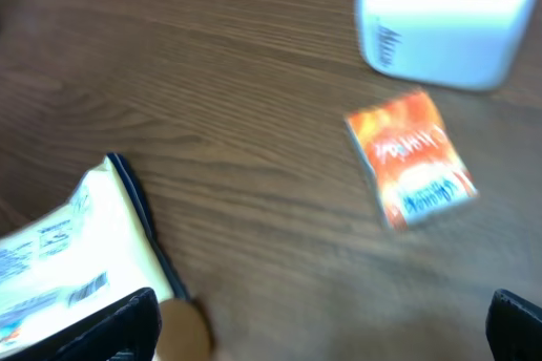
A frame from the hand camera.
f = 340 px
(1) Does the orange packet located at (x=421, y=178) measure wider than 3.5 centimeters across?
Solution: yes
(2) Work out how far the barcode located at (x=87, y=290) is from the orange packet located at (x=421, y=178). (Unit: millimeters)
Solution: 215 millimeters
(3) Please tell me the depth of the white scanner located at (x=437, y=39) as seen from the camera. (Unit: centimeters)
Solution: Roughly 19.7 centimeters from the viewpoint.
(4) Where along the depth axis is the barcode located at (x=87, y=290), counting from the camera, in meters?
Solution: It's 0.212 meters away.
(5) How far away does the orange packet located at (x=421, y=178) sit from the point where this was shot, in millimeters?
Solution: Somewhere near 185 millimeters.
